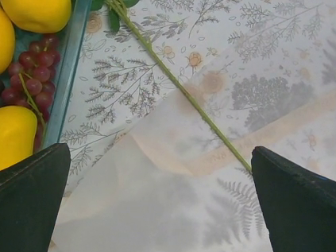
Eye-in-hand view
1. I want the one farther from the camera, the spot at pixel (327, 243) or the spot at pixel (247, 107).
spot at pixel (247, 107)
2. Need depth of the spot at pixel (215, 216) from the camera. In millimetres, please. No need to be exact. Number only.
409
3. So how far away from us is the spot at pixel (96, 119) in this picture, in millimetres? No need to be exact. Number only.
383
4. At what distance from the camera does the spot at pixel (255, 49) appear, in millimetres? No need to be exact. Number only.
435
